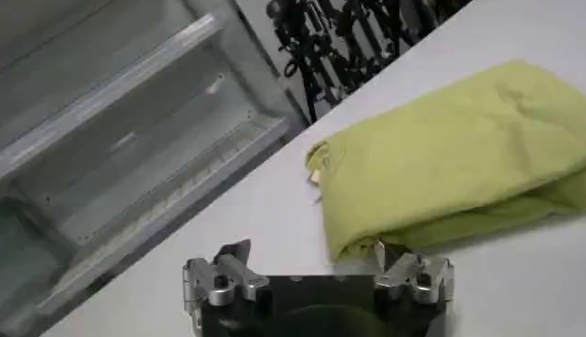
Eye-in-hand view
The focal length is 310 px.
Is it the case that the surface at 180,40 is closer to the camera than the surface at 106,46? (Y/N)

Y.

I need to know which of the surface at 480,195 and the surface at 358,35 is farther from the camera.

The surface at 358,35.

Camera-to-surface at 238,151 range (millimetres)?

~1006 mm.

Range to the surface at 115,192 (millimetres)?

~1199 mm.

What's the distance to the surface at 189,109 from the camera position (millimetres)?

~1243 mm.

